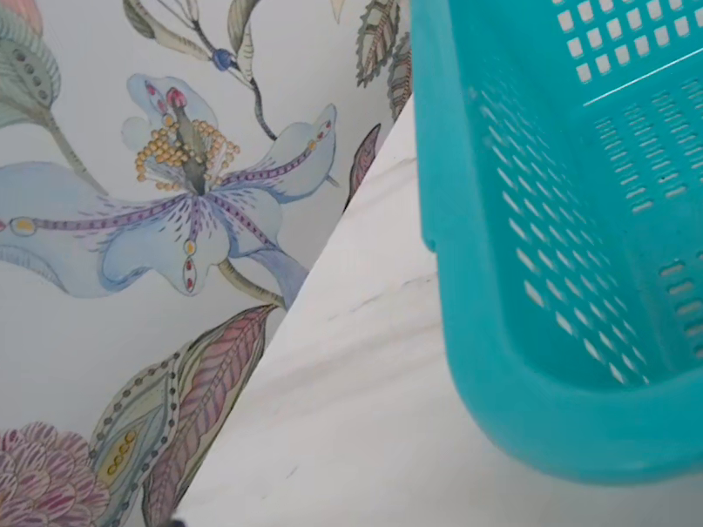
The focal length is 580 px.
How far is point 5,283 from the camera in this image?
324 mm

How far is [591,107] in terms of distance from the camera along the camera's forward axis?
289 mm

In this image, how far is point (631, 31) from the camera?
0.270 m

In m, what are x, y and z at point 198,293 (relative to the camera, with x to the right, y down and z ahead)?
(-0.088, 0.016, 0.393)

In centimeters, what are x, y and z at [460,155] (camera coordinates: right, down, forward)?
(2.8, -2.6, 14.6)

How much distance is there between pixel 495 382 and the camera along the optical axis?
0.101 metres

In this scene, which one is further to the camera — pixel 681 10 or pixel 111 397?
pixel 111 397

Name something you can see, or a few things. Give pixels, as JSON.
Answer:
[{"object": "empty teal mesh basket", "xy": [565, 429]}]

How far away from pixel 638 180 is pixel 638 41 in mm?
82

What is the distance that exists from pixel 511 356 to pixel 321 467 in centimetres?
16.7

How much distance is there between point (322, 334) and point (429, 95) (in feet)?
0.504

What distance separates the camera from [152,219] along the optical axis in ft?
1.222

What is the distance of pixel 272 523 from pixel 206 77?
25.8cm

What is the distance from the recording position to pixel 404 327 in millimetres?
271

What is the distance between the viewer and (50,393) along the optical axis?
339 millimetres

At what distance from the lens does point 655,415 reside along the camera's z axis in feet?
0.269

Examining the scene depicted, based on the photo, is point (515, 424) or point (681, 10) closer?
point (515, 424)

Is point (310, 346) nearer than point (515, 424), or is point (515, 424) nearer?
point (515, 424)
